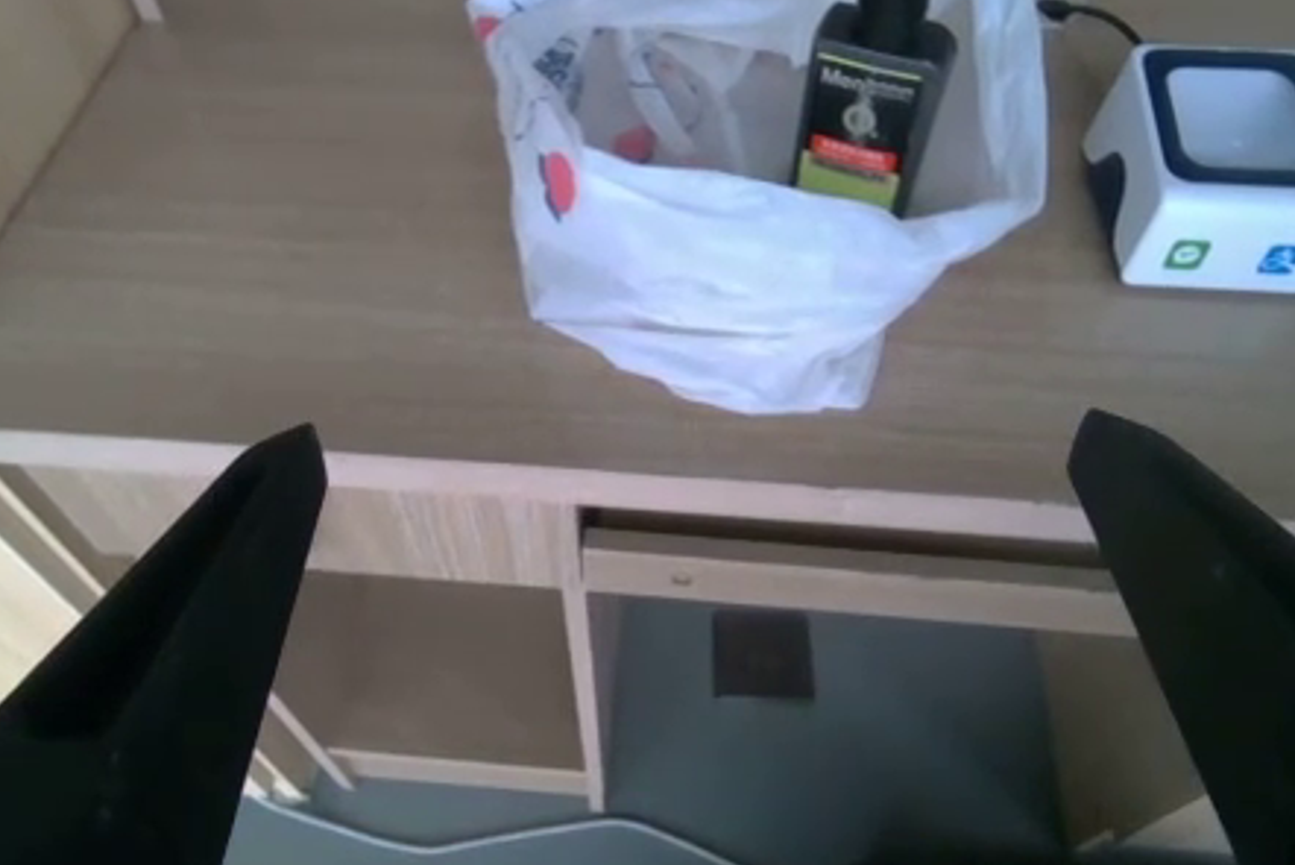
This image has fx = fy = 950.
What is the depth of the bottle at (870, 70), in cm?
43.2
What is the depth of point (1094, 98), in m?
0.58
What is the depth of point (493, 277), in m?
0.49
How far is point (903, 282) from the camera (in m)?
0.41
